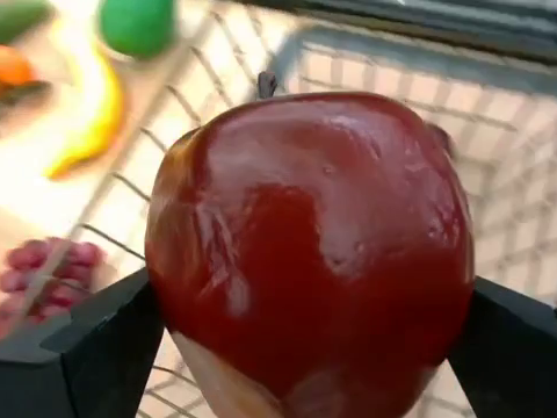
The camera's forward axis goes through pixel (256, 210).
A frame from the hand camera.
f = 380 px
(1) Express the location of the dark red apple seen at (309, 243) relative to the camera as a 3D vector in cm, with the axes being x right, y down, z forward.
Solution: (0.9, 0.6, 6.6)
